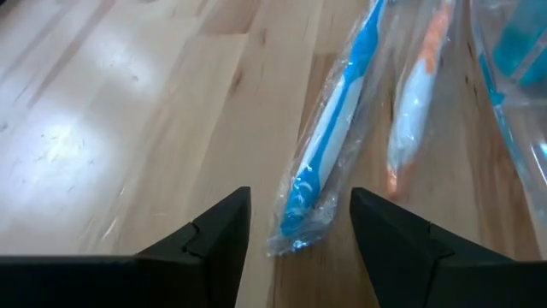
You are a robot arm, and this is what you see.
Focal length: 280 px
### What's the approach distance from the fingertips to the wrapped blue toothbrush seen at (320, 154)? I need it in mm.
13 millimeters

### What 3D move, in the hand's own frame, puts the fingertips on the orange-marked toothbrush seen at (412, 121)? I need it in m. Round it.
right by 0.05 meters, up by 0.03 meters, forward by 0.02 meters

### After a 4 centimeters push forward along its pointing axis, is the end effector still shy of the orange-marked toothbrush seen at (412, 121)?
no

